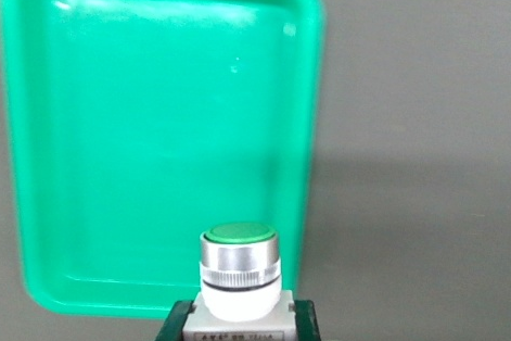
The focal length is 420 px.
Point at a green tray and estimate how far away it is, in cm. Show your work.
Location: (163, 76)
Edge pixels: (9, 126), (310, 151)
Apparent span = √((310 - 9)² + (151 - 126)²) = 302 px
Physical span ≈ 26.3 cm
Distance from the camera = focal length · physical span / apparent span = 420 · 26.3 / 302 = 36.6 cm
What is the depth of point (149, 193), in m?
0.412
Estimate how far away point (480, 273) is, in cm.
45.9
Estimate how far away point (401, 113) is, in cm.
40.3
